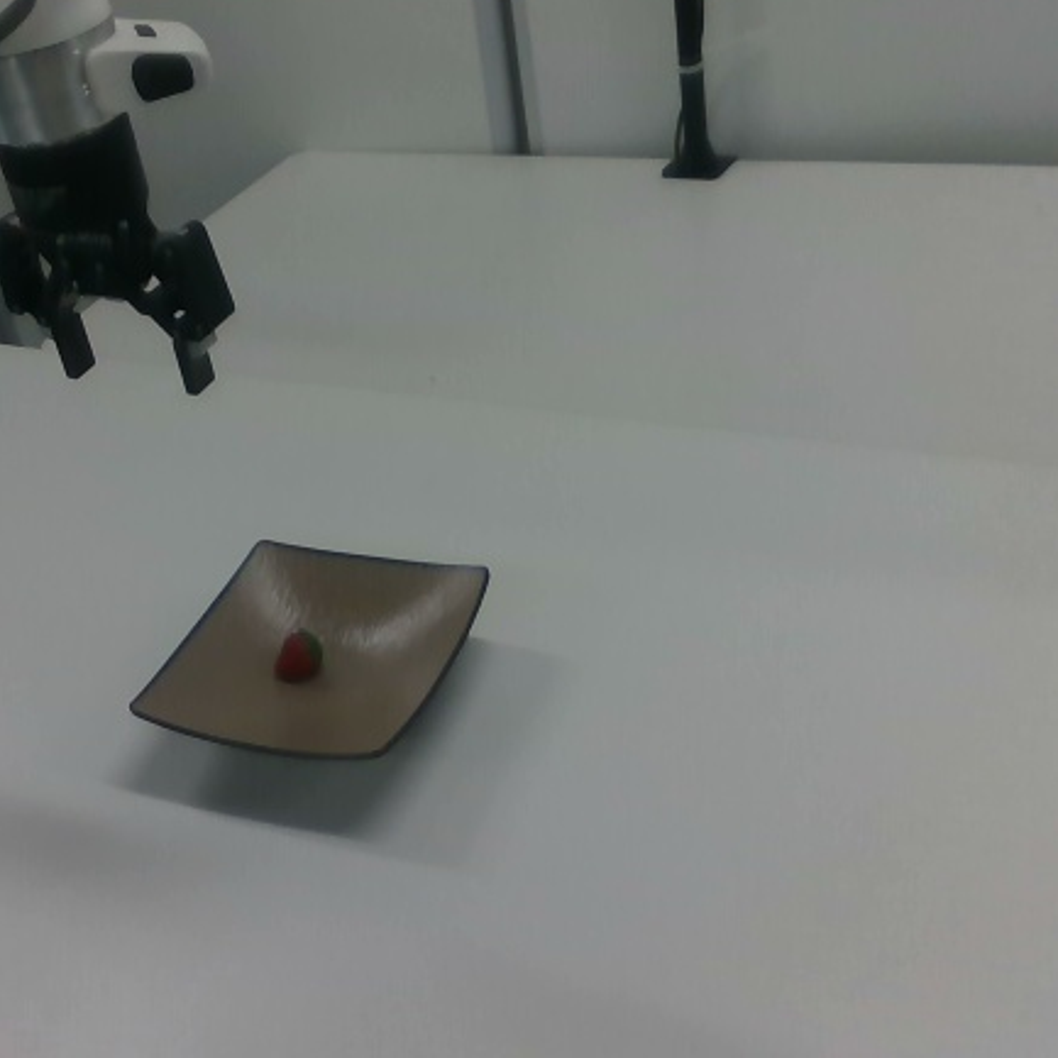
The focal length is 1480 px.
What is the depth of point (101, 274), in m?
0.837
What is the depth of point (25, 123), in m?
0.767
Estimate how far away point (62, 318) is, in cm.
90.0
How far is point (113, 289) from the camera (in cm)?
85.2
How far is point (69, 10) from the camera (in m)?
0.751
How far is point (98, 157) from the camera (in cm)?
79.3
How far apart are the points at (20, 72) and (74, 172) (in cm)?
6.1
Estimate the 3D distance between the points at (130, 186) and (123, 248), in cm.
3.5
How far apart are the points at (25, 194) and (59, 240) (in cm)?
5.0
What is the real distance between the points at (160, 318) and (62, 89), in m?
0.143
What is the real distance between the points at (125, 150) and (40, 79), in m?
0.068
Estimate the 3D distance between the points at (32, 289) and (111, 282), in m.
0.091
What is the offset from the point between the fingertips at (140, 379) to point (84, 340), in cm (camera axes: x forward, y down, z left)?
1.6, -2.5, 3.8
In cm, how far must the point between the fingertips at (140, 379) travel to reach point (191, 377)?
5.2
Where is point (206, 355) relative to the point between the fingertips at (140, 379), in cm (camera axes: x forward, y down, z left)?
-3.9, -1.2, -4.5
